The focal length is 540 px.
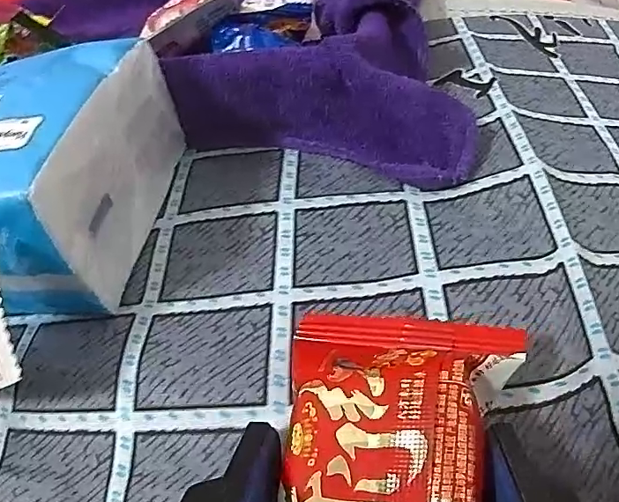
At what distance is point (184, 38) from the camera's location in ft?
0.81

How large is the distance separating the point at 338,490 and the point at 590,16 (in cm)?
32.6

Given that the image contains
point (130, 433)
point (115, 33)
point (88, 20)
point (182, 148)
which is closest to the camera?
point (130, 433)

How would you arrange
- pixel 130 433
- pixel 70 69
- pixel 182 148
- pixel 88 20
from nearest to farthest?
1. pixel 130 433
2. pixel 70 69
3. pixel 182 148
4. pixel 88 20

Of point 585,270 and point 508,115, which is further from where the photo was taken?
point 508,115

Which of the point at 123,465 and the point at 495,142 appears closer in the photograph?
the point at 123,465

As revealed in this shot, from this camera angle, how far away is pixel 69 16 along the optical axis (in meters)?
0.37

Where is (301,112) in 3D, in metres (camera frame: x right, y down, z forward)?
(-0.004, -0.051, 0.195)

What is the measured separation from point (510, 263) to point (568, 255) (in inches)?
0.69

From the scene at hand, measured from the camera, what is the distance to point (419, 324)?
0.12 m

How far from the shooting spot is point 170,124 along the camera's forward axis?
19.6 cm

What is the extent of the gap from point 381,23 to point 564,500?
0.601 ft

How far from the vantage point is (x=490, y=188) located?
0.17 meters

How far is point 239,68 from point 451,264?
0.10 metres

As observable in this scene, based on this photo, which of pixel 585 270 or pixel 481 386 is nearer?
pixel 481 386

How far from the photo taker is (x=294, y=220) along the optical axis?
17.5 cm

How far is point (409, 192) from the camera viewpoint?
17.8cm

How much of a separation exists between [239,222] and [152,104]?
53 mm

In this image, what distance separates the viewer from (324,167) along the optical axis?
0.19 m

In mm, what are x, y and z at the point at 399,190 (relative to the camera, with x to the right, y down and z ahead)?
(30, -20, 180)

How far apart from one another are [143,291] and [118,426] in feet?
0.15

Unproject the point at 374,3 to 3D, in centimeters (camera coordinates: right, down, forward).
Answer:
(2.4, -10.2, 20.5)

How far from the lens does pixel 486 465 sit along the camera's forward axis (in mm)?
96
